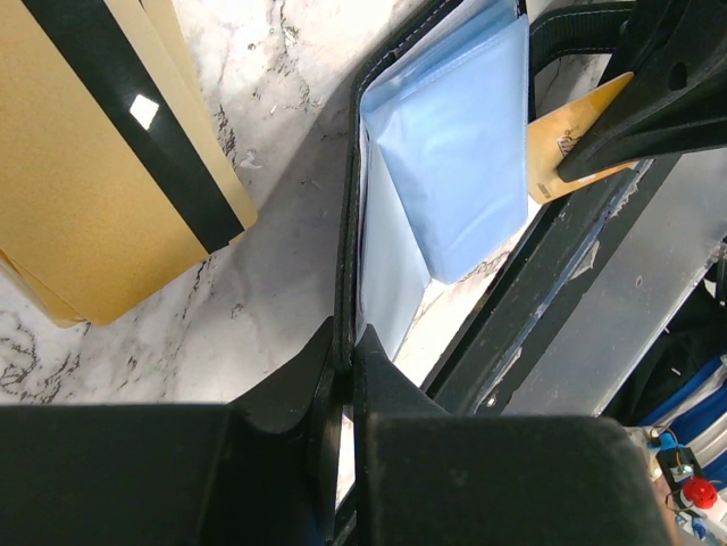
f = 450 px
The range from the camera to the spot at column 72, row 299 is 11.2 cm.
Relative to the camera, the spot at column 663, row 132 sits at a depth of 18.3 cm.
Comparing how far the spot at column 394, row 81 and the spot at column 638, row 242 are from the camera, the nearer is the spot at column 394, row 81.
